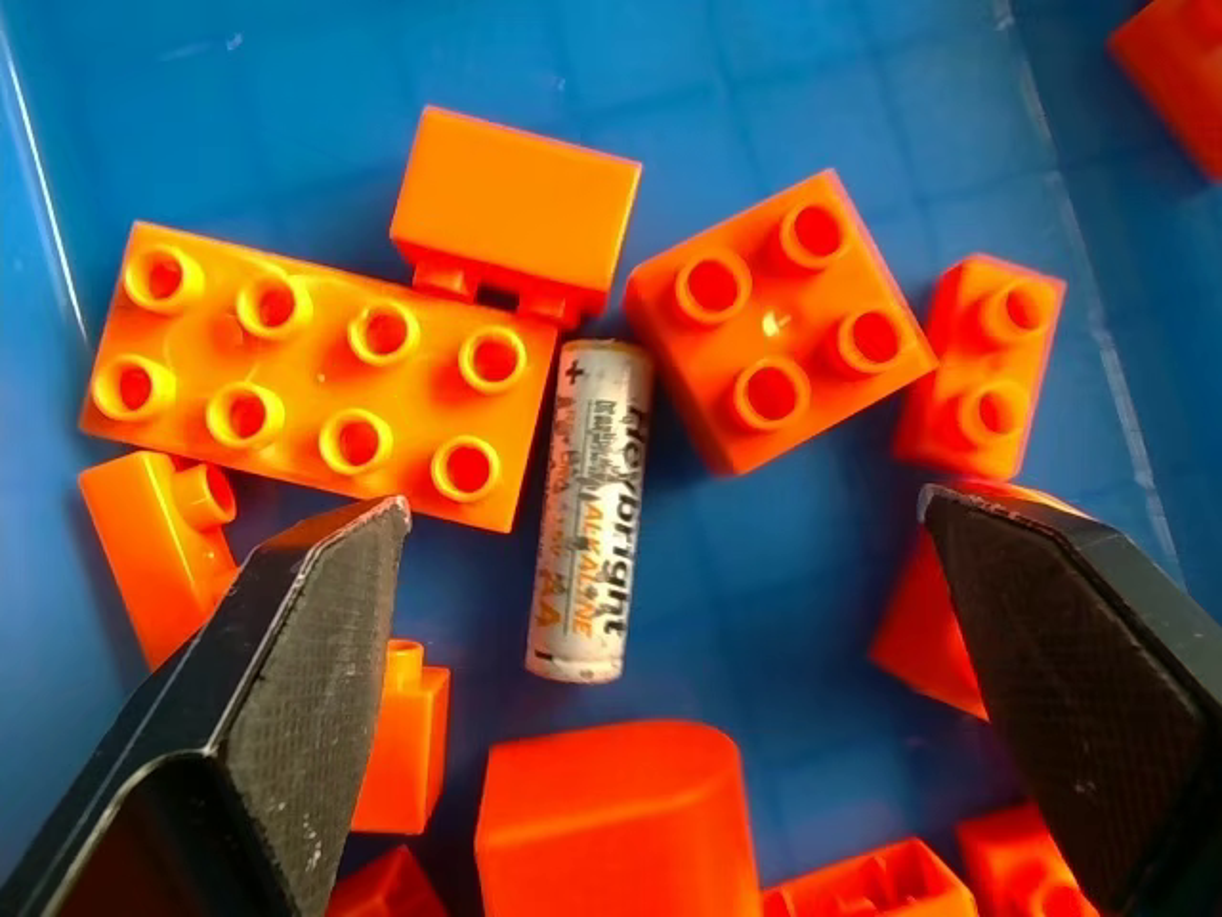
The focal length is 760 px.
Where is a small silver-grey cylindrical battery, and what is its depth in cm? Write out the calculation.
Pixel: (604, 383)
Endpoints: (572, 680), (610, 340)
Span in pixels = √((610 - 572)² + (680 - 340)²) = 342 px
Real span ≈ 4.7 cm
Depth = focal length × real span / span in pixels = 760 × 4.7 / 342 = 10.4 cm
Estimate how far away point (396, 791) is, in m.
0.10
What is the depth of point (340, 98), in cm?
11.8
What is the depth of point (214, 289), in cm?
10.2
